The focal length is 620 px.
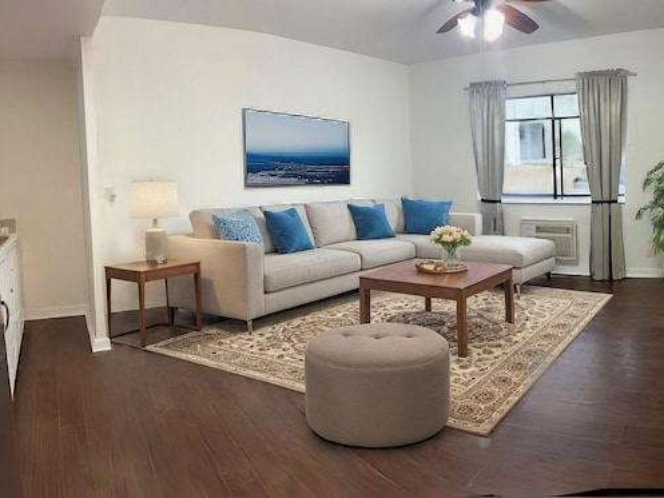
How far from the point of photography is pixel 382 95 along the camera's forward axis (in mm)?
7593

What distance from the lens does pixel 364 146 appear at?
7.36 m

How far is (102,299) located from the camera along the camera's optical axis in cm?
444

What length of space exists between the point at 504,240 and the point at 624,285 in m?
1.35

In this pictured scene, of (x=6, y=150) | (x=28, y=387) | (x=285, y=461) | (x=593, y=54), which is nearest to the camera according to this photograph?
(x=285, y=461)

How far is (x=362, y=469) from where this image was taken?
97.3 inches

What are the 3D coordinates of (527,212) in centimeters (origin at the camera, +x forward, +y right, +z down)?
(713, 226, -42)

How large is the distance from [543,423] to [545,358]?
1.00 m

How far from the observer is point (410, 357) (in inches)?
105

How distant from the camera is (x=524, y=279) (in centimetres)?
552

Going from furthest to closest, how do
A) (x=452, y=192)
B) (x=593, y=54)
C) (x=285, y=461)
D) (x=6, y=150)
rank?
(x=452, y=192), (x=593, y=54), (x=6, y=150), (x=285, y=461)

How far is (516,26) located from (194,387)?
3.72 m

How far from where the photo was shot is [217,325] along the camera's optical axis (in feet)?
16.1

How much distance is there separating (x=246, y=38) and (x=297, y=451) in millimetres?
4414

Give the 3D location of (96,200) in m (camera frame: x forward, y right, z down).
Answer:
(4.42, -1.64, -0.34)

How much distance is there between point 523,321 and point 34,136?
431 centimetres

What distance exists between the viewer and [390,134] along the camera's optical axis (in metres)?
7.77

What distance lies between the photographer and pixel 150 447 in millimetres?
2756

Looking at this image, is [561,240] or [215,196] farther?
[561,240]

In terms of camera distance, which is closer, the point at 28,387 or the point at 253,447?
the point at 253,447

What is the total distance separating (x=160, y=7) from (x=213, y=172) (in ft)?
4.78

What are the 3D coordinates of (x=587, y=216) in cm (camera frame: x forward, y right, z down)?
(672, 280, -35)

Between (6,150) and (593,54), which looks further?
(593,54)
